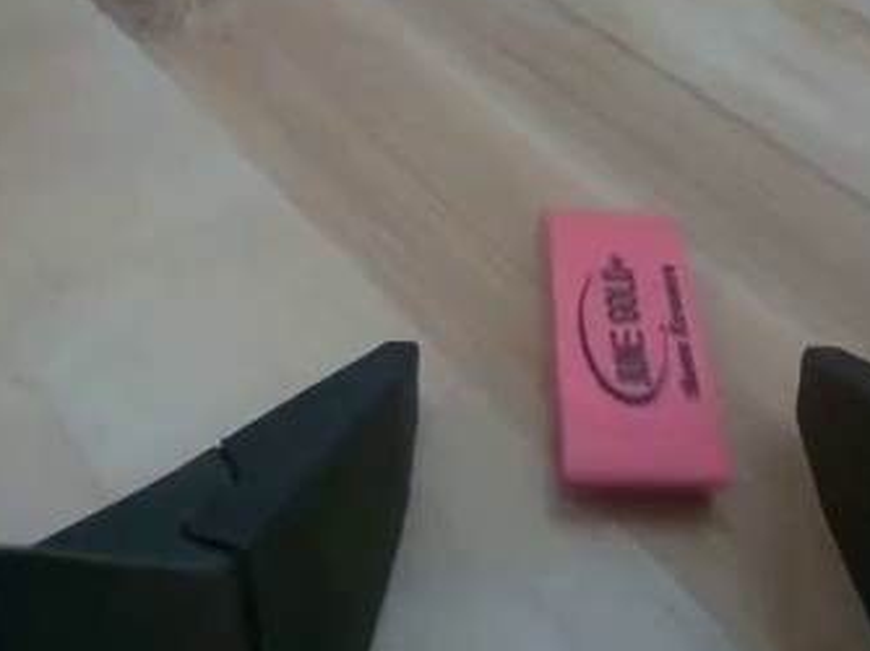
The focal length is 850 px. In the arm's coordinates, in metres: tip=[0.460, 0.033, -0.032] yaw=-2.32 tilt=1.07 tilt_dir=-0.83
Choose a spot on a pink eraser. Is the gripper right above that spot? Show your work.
Pink eraser: at (636, 345)
Where the gripper would land: (613, 373)
Offset right in the image ~ 0.000 m
Offset up in the image ~ -0.004 m
Image right, in the arm's axes = (cos(yaw), sin(yaw)) = (cos(-2.32), sin(-2.32)) = (-0.681, -0.732)
Image up, in the arm's axes = (-sin(yaw), cos(yaw)) = (0.732, -0.681)
Move = offset right * image right + offset up * image up = 0.000 * (-0.681, -0.732) + (-0.004) * (0.732, -0.681) = (-0.003, 0.003) m
Goal = tip + move = (0.460, 0.033) + (-0.003, 0.003) = (0.457, 0.036) m
Distance to move = sqrt((-0.003)**2 + 0.003**2) = 0.004 m
Lined up (within 0.02 m)? 0.004 < 0.02, so yes
